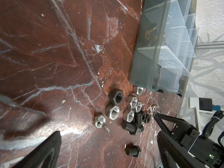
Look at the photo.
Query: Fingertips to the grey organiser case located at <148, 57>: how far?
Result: It's 129 millimeters.
